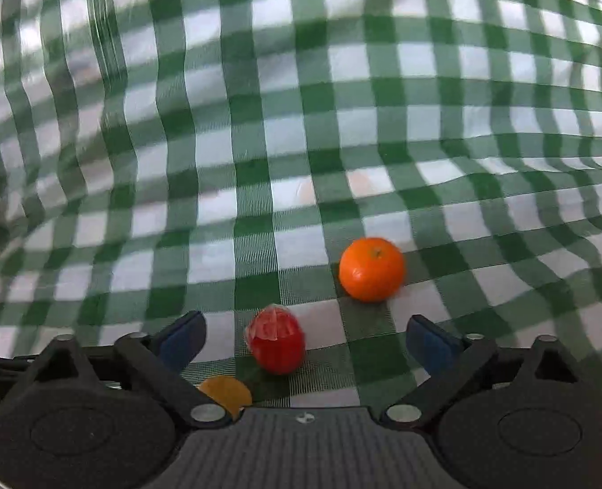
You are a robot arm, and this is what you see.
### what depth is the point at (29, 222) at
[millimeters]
Roughly 257 millimeters.

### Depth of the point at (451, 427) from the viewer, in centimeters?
Looks like 5.0 centimeters.

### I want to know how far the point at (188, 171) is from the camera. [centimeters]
Roughly 26.1 centimeters.

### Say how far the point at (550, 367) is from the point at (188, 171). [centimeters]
Looks like 26.9 centimeters.

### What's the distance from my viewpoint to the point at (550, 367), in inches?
Somewhere near 2.7 inches.

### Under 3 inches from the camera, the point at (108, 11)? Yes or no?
No.

